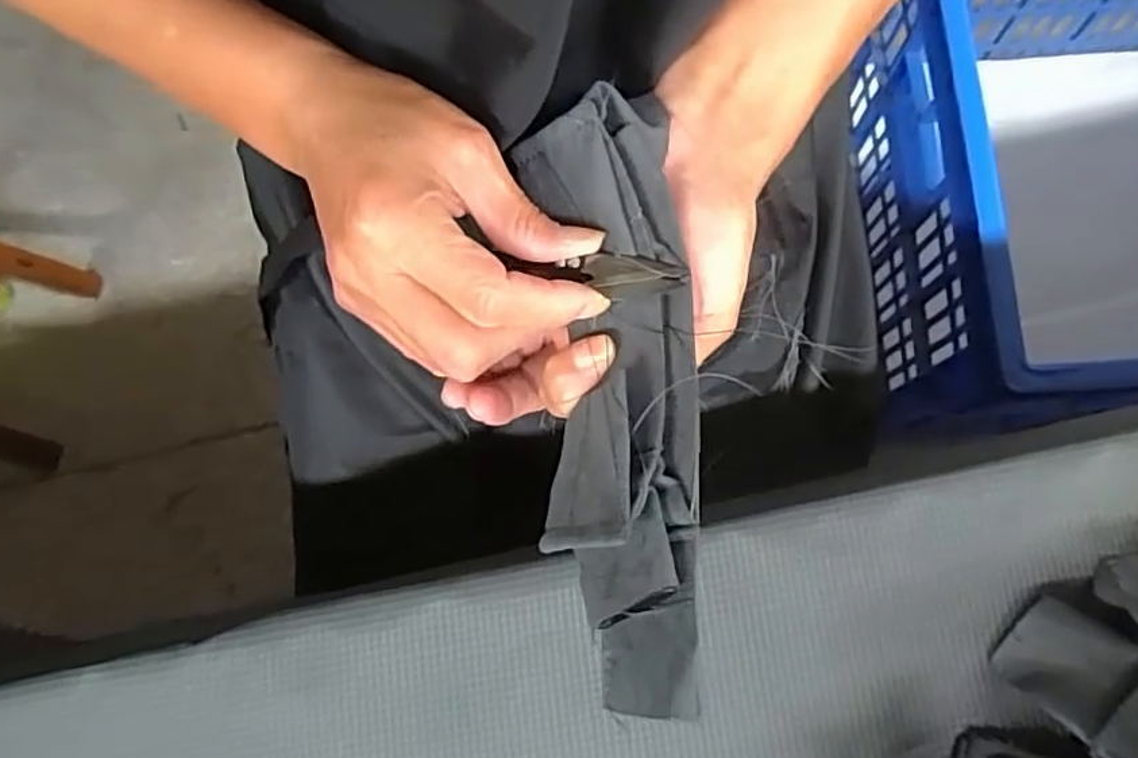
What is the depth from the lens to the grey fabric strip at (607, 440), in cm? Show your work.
Edge pixels: (599, 82), (647, 718)
Actual size across the line of sight ~ 20.4 cm
Apparent size = sqrt((647 - 599)**2 + (718 - 82)**2) = 638 px
Focal length ~ 760 px
Distance from the camera = focal length * actual size / apparent size = 760 * 20.4 / 638 = 24.3 cm
